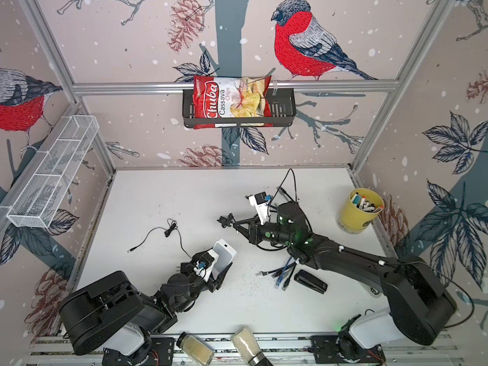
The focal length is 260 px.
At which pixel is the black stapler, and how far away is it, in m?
(303, 277), 0.856 m
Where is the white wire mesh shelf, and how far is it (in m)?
(44, 190), 0.746 m
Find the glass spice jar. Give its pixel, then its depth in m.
(204, 356), 0.702 m
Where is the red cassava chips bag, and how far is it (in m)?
(214, 96), 0.906 m
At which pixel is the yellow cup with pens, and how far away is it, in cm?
(362, 205), 93.7 cm
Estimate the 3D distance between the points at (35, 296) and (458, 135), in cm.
132.4
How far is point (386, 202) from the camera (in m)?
1.062
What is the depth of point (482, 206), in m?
0.664
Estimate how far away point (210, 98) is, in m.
0.912
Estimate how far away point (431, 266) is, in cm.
83.5
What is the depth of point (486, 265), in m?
0.658
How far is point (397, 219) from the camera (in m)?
0.994
